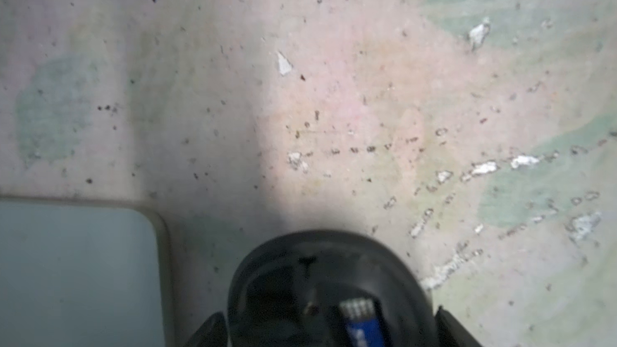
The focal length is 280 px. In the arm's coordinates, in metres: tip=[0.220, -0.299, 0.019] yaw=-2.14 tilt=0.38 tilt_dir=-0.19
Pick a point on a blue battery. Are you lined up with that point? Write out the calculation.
Blue battery: at (369, 343)
Going straight down, the gripper lands at: (329, 315)
Error right in the image ~ 0.013 m
Error up in the image ~ 0.004 m
Image right, in the arm's axes = (cos(yaw), sin(yaw)) = (cos(-2.14), sin(-2.14)) = (-0.539, -0.842)
Image up, in the arm's axes = (-sin(yaw), cos(yaw)) = (0.842, -0.539)
Move = error right * image right + error up * image up = 0.013 * (-0.539, -0.842) + 0.004 * (0.842, -0.539) = (-0.004, -0.013) m
New position = tip + move = (0.220, -0.299) + (-0.004, -0.013) = (0.216, -0.312) m
Length of the move = sqrt((-0.004)**2 + (-0.013)**2) = 0.014 m
Lined up (within 0.02 m)? 0.014 < 0.02, so yes
